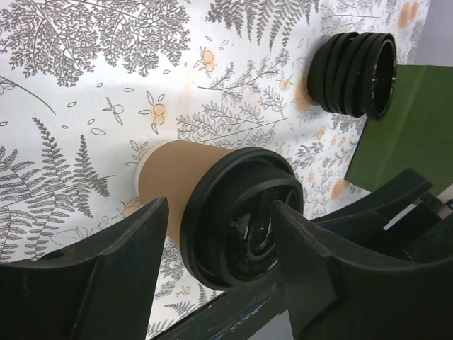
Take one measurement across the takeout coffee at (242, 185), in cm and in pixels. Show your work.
True size ≈ 8.2 cm
Edge pixels: (169, 236), (283, 158)
Size in the image = sqrt((283 - 169)^2 + (236 - 158)^2) = 138 px
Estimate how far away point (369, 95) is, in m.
0.276
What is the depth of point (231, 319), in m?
0.379
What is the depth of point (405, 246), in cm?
20.7
